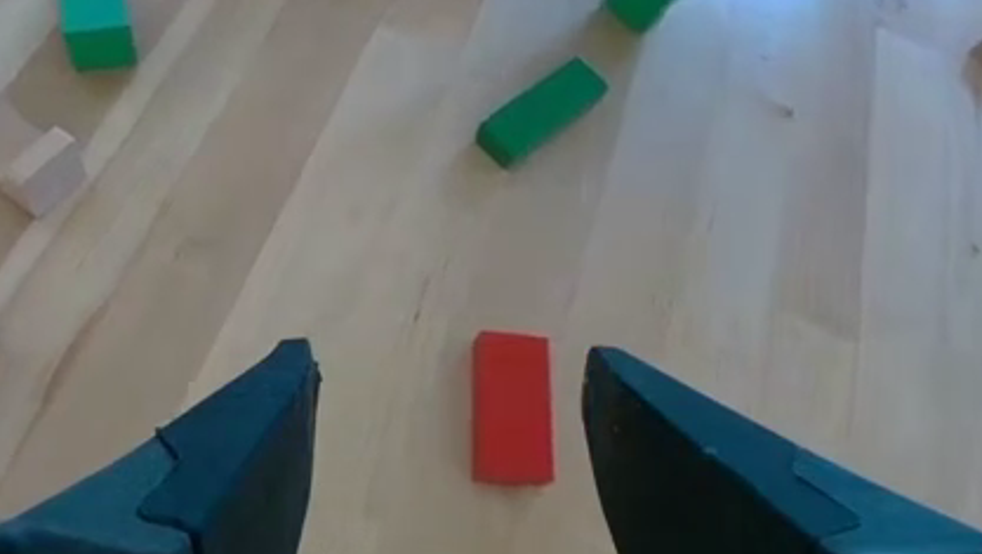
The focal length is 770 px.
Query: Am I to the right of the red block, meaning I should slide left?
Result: No
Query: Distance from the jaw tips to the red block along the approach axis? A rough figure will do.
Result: Roughly 0.18 m ahead of the tips.
